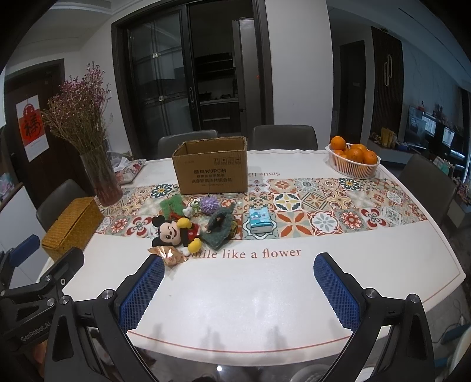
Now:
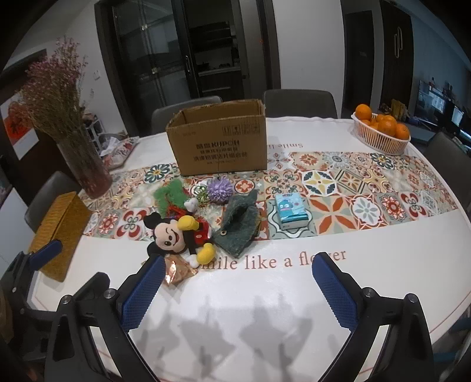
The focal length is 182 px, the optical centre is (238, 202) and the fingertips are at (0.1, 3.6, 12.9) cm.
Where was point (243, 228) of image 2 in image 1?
[223, 229]
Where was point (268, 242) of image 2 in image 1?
[241, 241]
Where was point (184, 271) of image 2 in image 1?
[178, 256]
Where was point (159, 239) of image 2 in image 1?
[162, 234]
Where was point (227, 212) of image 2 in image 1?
[212, 217]
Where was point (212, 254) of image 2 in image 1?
[199, 245]
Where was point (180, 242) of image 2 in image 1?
[177, 237]
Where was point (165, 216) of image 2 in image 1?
[168, 219]
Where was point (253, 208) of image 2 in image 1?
[229, 214]
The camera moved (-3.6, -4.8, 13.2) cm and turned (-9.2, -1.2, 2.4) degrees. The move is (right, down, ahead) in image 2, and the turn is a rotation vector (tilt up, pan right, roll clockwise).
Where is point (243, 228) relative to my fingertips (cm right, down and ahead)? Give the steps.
Same point in image 1: (223, 229)
Lens distortion: small
Corrected for the turn = (223, 229) rotated by (9.2, 1.2, -2.4) degrees = (228, 200)
Parallax in y = 200 − 228 = -28 px
Pixels from centre = 200 − 202 = -2 px
Depth = (focal length × move down − pixels from centre × move ahead) / parallax = (182 × (-4.8) − (-2) × 13.2) / (-28) = (-873.6 − (-26.4)) / (-28) = -847.2 / (-28) = 30.3 cm
Right of the camera ≈ 0.9 cm
Down from the camera ≈ 4.5 cm
From the fingertips = (right, down, depth) − fingertips = (0.9, 4.5, 30.3) − (0.1, 3.6, 12.9) = (0.8, 0.9, 17.4) cm
Between the fingers? no
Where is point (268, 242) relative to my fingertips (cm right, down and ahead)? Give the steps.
Same point in image 1: (241, 241)
Lens distortion: small
Corrected for the turn = (241, 241) rotated by (9.2, 1.2, -2.4) degrees = (246, 211)
Parallax in y = 211 − 242 = -31 px
Pixels from centre = 211 − 202 = 9 px
Depth = (focal length × move down − pixels from centre × move ahead) / parallax = (182 × (-4.8) − 9 × 13.2) / (-31) = (-873.6 − 118.8) / (-31) = -992.4 / (-31) = 32.0 cm
Right of the camera ≈ 5.4 cm
Down from the camera ≈ 7.3 cm
From the fingertips = (right, down, depth) − fingertips = (5.4, 7.3, 32.0) − (0.1, 3.6, 12.9) = (5.3, 3.7, 19.1) cm
Between the fingers? no
